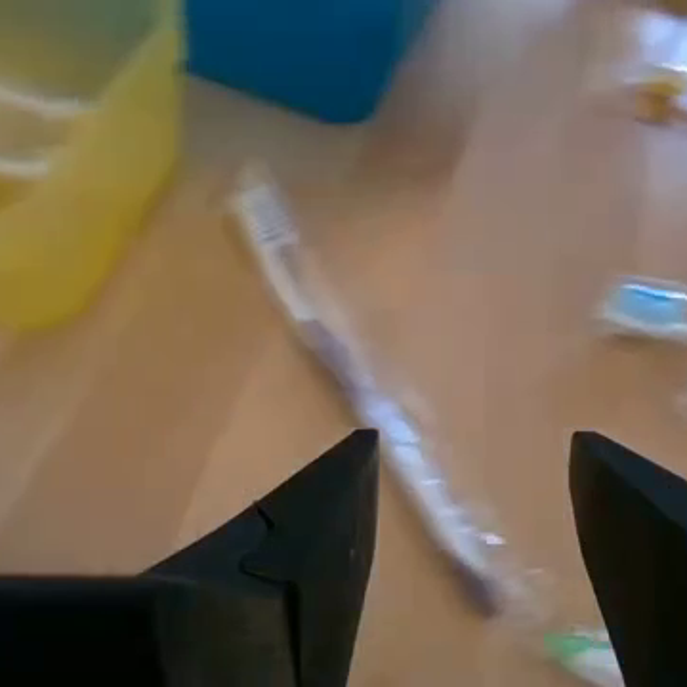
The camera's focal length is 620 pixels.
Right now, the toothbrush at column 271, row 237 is sixteen centimetres from the gripper tips.
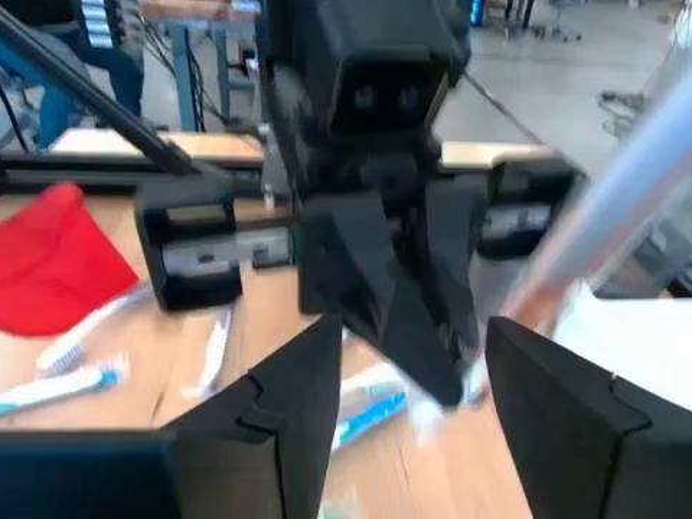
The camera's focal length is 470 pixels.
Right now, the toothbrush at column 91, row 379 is thirty-one centimetres from the gripper tips.
